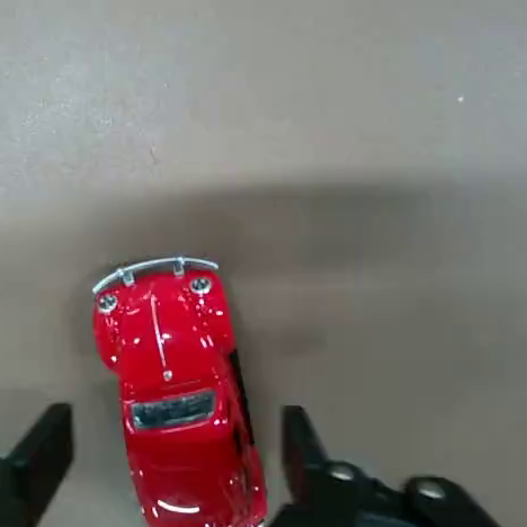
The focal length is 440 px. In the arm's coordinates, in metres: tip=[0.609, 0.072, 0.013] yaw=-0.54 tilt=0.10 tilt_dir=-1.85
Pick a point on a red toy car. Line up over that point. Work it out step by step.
Red toy car: pixel (178, 417)
Spot straight below the gripper: (179, 418)
Error right in the picture ≈ 0.001 m
Error up in the picture ≈ 0.014 m
Picture right, in the arm's axes = (cos(yaw), sin(yaw)) = (cos(-0.54), sin(-0.54)) = (0.858, -0.514)
Picture up, in the arm's axes = (-sin(yaw), cos(yaw)) = (0.514, 0.858)
Move = error right * picture right + error up * picture up = 0.001 * (0.858, -0.514) + 0.014 * (0.514, 0.858) = (0.008, 0.011) m
New position = tip + move = (0.609, 0.072) + (0.008, 0.011) = (0.617, 0.083) m
Length of the move = sqrt(0.008^2 + 0.011^2) = 0.014 m
Lined up already (within 0.02 m)? 0.014 < 0.02, so yes
